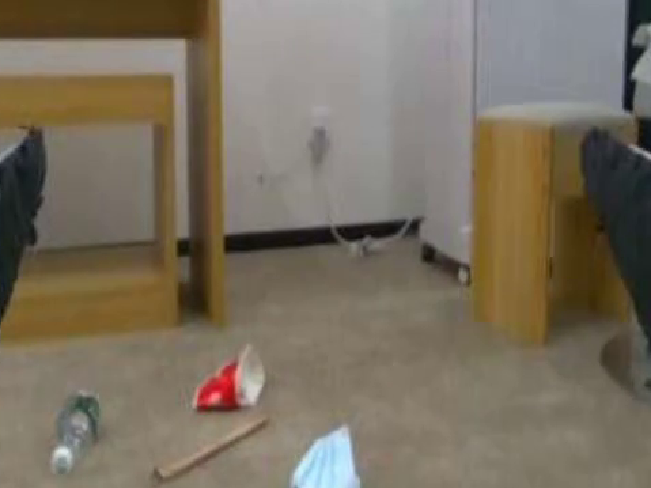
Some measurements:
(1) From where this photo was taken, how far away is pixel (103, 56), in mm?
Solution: That's 2000 millimetres.
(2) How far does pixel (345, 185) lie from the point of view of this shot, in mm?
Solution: Maybe 2352 millimetres.
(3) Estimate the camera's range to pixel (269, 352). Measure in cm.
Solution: About 146.1 centimetres from the camera.
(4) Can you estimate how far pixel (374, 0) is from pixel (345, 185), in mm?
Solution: ~504 millimetres
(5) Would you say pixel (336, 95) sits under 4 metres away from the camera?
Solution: Yes
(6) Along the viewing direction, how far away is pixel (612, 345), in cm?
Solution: Looks like 155.6 centimetres.
